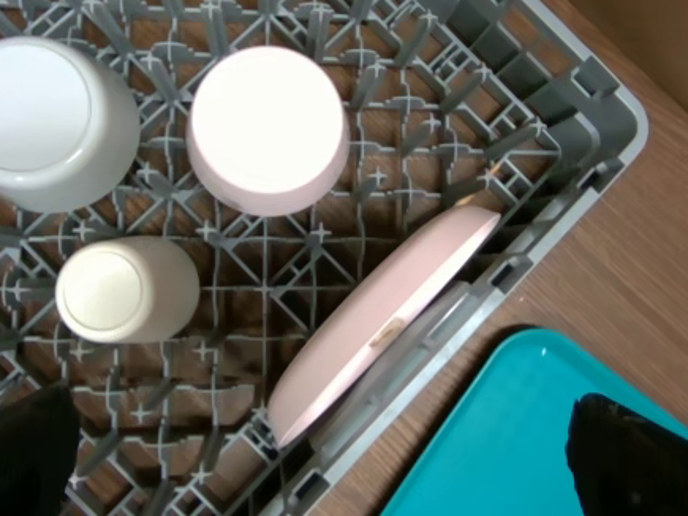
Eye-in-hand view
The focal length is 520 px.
**Question:** sideways and vertical correction to aim the gripper at the white cup @ (41, 110) (centimeters)?
**Answer:** left: 17.5 centimeters / up: 0.2 centimeters

**Question:** How far must the end effector move forward until its tips are level with the white cup @ (41, 110) (centimeters)?
**Answer:** 24.4 centimeters

